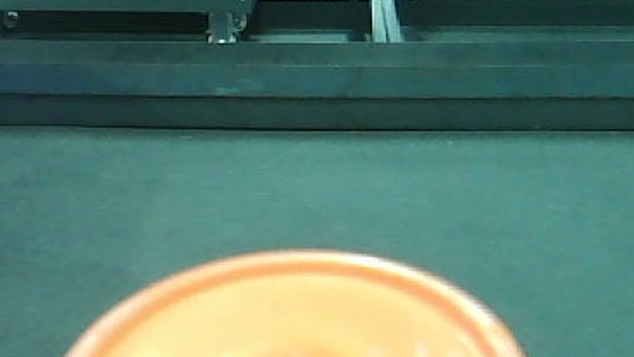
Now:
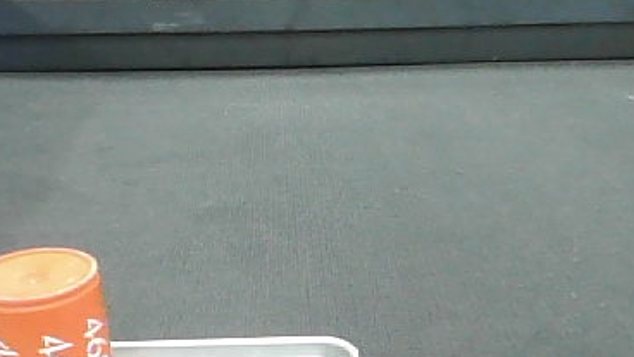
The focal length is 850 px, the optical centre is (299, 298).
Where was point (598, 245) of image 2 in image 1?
out of view
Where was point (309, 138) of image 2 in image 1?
[357, 226]
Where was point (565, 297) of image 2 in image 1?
out of view
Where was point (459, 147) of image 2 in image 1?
[495, 245]
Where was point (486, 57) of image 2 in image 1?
[529, 126]
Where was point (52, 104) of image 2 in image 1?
[122, 172]
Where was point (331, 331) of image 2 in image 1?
out of view
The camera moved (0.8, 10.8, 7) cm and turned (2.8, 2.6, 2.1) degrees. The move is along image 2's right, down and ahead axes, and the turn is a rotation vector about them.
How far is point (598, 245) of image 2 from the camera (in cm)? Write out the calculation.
In image 1: out of view, so can't triangulate
Depth by eye: about 52.4 cm
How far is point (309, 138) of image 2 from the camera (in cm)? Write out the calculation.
In image 1: (357, 226)
Lens distortion: small
Corrected for the turn = (357, 226) rotated by (-2.8, -2.6, -2.1) degrees = (316, 266)
Shift in y = 266 - 138 = 128 px
Pixels from centre = 266 - 298 = -32 px
Depth = (focal length * move down - pixels from centre * move ahead) / shift = (850 * 10.8 - (-32) * 7) / 128 = (9180 - (-224)) / 128 = 9404 / 128 = 73.5 cm
